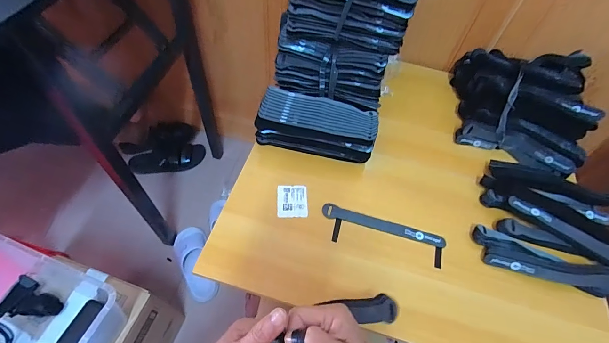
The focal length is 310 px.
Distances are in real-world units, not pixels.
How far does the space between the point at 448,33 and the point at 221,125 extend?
79.0 cm

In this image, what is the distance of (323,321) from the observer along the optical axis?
269mm

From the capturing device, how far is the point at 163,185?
3.545ft

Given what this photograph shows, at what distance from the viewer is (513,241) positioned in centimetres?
47.9

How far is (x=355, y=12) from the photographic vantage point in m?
0.515

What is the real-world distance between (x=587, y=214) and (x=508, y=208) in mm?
127

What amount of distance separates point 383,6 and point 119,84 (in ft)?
1.709

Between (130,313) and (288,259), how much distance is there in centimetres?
37.1

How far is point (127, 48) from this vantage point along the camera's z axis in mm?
633

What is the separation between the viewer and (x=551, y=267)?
1.539 ft

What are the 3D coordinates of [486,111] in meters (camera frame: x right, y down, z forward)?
(0.353, -0.115, 0.606)

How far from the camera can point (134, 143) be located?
1152 millimetres

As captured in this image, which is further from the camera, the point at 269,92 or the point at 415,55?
the point at 415,55

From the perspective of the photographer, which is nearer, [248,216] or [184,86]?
[248,216]

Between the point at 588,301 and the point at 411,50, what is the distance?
1.900 feet

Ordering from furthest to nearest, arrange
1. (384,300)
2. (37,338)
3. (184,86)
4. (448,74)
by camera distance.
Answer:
(184,86) > (448,74) > (37,338) > (384,300)

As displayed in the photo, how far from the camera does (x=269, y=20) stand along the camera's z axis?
0.761 m

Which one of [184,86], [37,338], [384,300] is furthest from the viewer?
[184,86]

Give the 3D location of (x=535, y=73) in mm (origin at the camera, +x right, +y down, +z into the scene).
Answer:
(456, -193, 617)

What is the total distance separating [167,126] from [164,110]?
0.198ft

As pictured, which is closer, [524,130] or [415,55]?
[524,130]

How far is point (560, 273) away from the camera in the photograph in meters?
0.469

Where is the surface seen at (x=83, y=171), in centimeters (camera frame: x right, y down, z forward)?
(-73.9, -0.1, 104.6)
